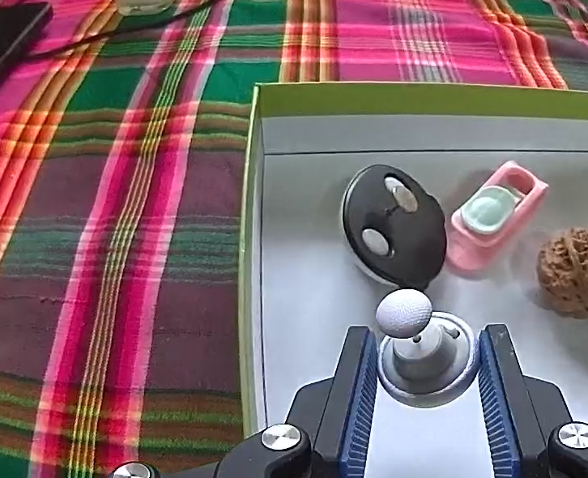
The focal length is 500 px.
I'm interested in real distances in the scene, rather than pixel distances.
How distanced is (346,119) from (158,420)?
12.8 cm

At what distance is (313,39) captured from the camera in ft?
0.862

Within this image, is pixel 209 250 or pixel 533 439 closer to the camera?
pixel 533 439

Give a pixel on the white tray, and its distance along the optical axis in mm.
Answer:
[296,129], 194 mm

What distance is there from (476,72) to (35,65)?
25.7cm

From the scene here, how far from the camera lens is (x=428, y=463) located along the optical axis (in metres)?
0.128

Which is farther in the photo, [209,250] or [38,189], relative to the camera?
[38,189]

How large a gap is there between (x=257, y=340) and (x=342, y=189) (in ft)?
0.240

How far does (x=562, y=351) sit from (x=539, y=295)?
23 mm

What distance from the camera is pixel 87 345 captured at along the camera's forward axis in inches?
6.19

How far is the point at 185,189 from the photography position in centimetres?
19.6

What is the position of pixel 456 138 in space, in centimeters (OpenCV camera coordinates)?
(6.7, -4.2, 19.7)

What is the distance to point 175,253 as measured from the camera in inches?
6.97

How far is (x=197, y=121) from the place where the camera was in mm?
219

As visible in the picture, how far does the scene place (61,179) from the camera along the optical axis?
204mm

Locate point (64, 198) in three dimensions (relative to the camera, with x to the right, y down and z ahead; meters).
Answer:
(-0.099, -0.015, 0.197)

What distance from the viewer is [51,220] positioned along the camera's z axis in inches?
7.50

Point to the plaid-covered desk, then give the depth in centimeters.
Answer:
(21, 230), 18.7 centimeters

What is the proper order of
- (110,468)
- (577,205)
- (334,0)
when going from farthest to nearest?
(334,0)
(577,205)
(110,468)
